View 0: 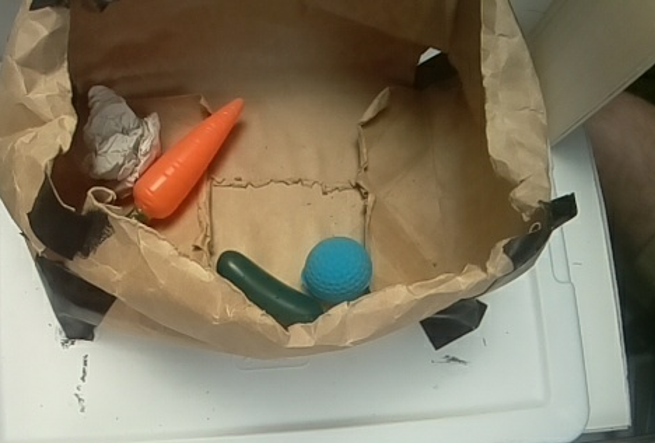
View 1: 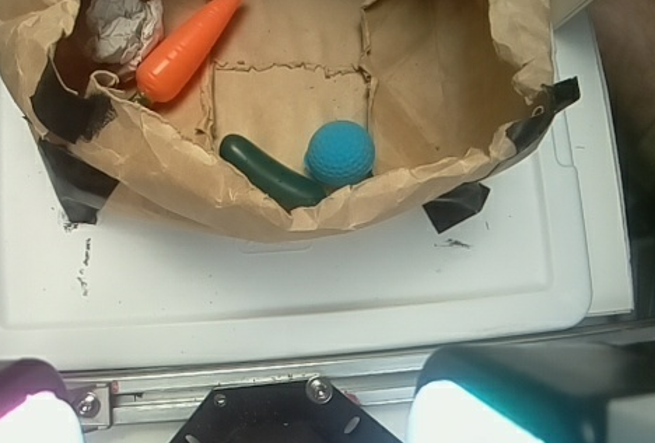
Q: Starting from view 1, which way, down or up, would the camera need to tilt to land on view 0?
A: Up
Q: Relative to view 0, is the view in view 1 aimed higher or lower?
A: Lower
